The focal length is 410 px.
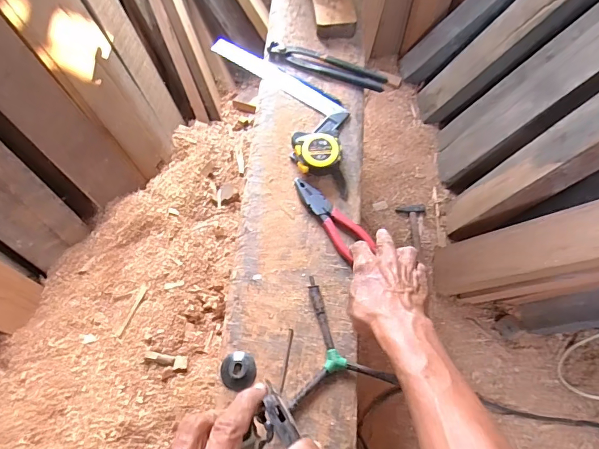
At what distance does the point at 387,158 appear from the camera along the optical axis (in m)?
1.334

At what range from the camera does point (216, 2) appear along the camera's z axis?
1.236m

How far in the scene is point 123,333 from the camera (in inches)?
31.34

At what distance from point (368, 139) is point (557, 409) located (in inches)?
36.59

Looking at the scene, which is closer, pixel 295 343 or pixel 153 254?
pixel 295 343

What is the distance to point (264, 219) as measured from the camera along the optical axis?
0.613 meters

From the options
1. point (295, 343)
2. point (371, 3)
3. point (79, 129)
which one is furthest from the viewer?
point (371, 3)

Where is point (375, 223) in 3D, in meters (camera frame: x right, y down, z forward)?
(0.236, -0.004, 1.271)

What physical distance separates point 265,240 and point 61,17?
0.599m

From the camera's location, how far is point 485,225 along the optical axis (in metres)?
1.119

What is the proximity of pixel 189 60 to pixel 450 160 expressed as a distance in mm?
828

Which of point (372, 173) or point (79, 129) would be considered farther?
point (372, 173)

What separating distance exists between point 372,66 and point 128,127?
87.6cm

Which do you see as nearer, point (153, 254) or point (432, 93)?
point (153, 254)

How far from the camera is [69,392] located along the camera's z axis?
2.320 feet

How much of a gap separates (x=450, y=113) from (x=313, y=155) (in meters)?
0.863

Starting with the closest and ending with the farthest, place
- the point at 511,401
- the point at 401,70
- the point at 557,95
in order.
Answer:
1. the point at 557,95
2. the point at 511,401
3. the point at 401,70

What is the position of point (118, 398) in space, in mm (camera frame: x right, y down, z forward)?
(-308, 296, 699)

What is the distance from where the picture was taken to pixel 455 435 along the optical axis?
0.309 metres

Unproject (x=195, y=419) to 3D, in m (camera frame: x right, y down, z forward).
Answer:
(-0.074, 0.139, 0.292)

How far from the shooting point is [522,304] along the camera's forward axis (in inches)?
43.24

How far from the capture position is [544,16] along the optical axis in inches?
39.44

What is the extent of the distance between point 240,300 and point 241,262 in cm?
5.4
